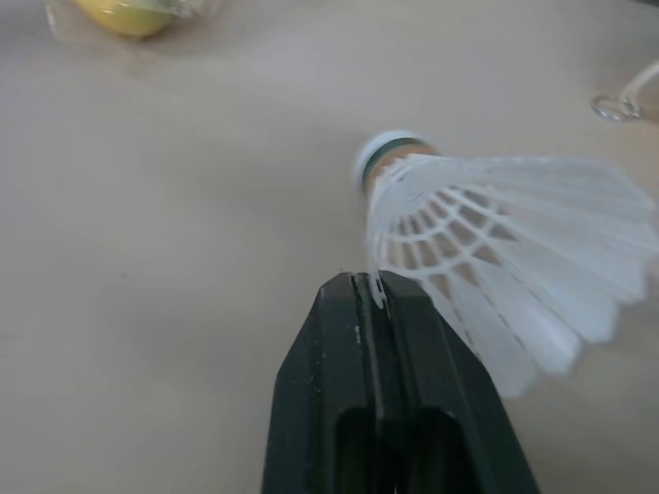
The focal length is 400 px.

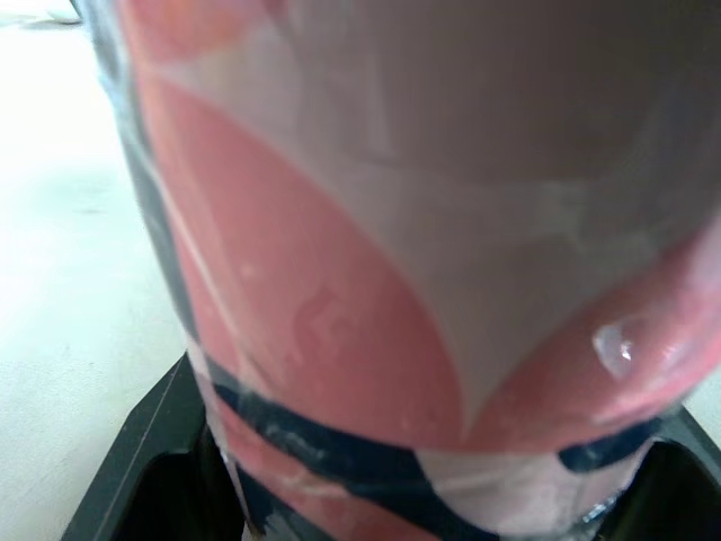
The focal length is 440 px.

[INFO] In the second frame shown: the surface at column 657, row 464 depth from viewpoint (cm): 6.3
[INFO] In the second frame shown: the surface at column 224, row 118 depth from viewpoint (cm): 5.1
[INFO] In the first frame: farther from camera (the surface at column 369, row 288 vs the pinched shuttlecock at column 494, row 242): pinched shuttlecock at column 494, row 242
